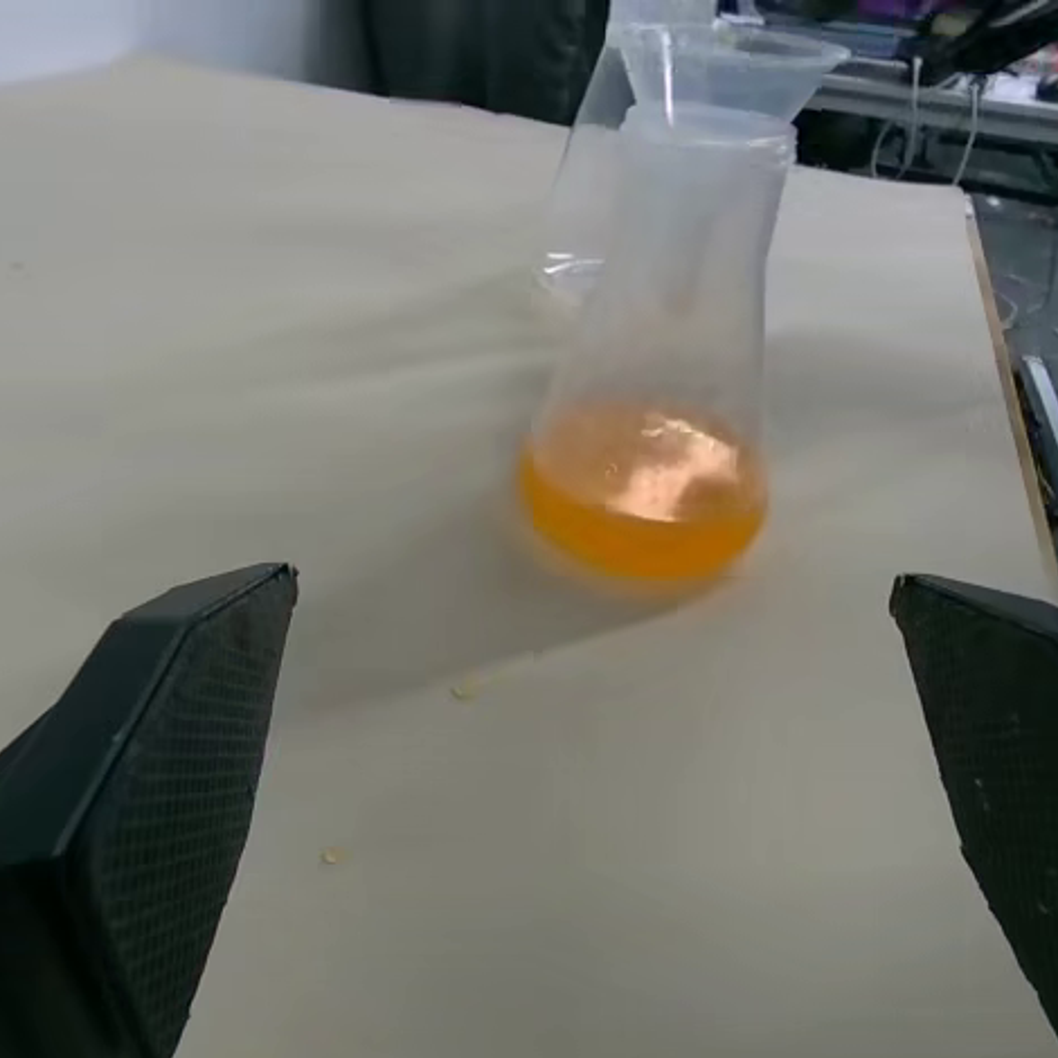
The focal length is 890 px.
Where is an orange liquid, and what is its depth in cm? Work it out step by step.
Position in the image: (651, 494)
Edge pixels: (517, 478), (766, 506)
Size in the image = sqrt((766 - 517)^2 + (506 - 478)^2) = 251 px
Actual size: about 7.6 cm
Distance = focal length * actual size / size in the image = 890 * 7.6 / 251 = 26.9 cm
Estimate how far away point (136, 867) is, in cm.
6.2
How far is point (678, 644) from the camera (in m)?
0.237
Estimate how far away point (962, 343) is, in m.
0.431
